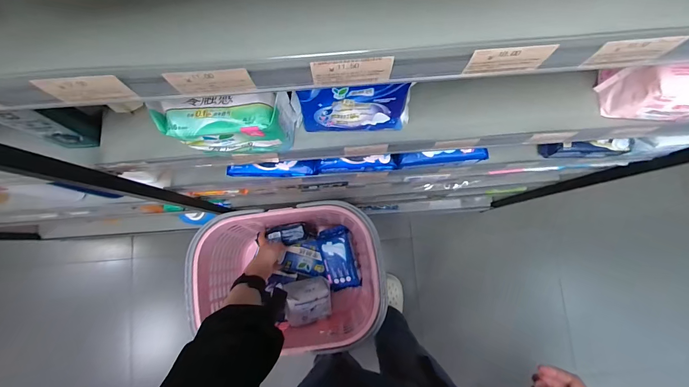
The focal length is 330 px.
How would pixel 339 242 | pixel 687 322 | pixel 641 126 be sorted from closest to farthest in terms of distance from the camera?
pixel 641 126 < pixel 339 242 < pixel 687 322

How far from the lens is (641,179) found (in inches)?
68.24

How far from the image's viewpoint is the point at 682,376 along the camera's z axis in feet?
5.378

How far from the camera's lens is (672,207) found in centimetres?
169.7

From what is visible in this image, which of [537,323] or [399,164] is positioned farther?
[537,323]

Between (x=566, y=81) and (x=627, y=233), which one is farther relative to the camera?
(x=627, y=233)

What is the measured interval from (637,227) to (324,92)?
2203mm

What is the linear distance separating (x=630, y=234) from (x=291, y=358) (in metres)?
2.047

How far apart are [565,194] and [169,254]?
1.991 m

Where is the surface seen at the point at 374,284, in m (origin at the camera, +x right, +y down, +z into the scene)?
(0.064, 0.191, 0.691)

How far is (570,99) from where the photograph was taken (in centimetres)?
44.2

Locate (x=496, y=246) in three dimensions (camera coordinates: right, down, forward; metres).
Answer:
(0.812, 0.284, 1.752)

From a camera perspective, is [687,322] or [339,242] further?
[687,322]

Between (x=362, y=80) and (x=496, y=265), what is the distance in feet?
5.872

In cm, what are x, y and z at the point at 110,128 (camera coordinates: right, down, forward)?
(-30.8, -8.5, 43.2)

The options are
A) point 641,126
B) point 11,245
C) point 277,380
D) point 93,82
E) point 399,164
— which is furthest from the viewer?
point 11,245

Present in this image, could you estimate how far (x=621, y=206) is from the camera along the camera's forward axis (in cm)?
181.8

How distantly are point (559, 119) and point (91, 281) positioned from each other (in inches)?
67.72

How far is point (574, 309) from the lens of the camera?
191.0 cm

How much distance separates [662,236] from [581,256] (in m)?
0.381

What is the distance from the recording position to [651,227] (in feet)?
5.791

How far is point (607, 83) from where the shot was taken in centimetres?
41.4

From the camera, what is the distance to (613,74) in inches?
16.02
